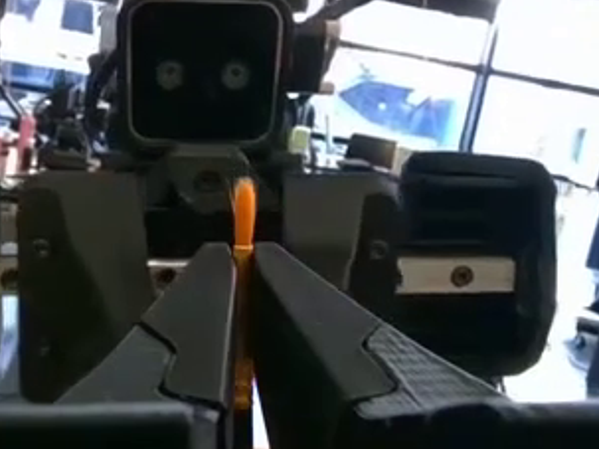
> Along the viewing direction, how far away is the point at [366, 91]?
[A] 865.8 cm
[B] 474.5 cm
[B] 474.5 cm
> What depth would a depth sensor at the camera report for the point at [344, 175]?
[A] 8.2 cm
[B] 16.2 cm
[C] 32.1 cm
[B] 16.2 cm
> In terms of depth, which comes first from the camera: the point at [372, 339] or the point at [32, 38]?
[A] the point at [372, 339]
[B] the point at [32, 38]
[A] the point at [372, 339]
> The point at [220, 345] or the point at [131, 107], which one's closer?
[A] the point at [220, 345]
[B] the point at [131, 107]
[A] the point at [220, 345]
> Range to the point at [532, 16]?
[A] 246.9 cm
[B] 485.6 cm
[C] 176.1 cm
[D] 346.3 cm
[B] 485.6 cm
> Q: distance between the point at [532, 16] and the point at [220, 345]?
[A] 253.2 cm
[B] 529.3 cm
[C] 121.1 cm
[B] 529.3 cm
